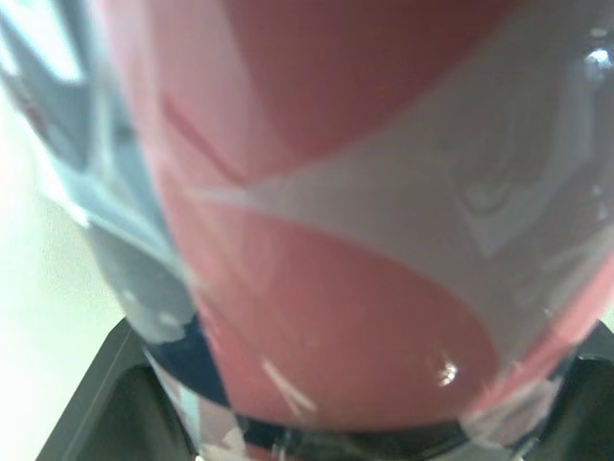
Q: Tell me the distance from the viewpoint to the point at column 66, row 159. In millimetres, please. Leave out the unit.
A: 62
Q: Tell me the distance from the viewpoint to the point at column 7, row 230. In millimetres, please. Leave out the unit.
A: 122
Q: Tell me the distance from the viewpoint to the point at column 315, row 16. In millimetres, please. Leave out the unit.
A: 45
Q: Tell me the distance from the viewpoint to the point at column 105, row 348. In millimetres, please. Leave out the unit.
A: 68
Q: Tell me the distance from the viewpoint to the point at column 52, row 77. In millimetres, please. Leave out the unit.
A: 51
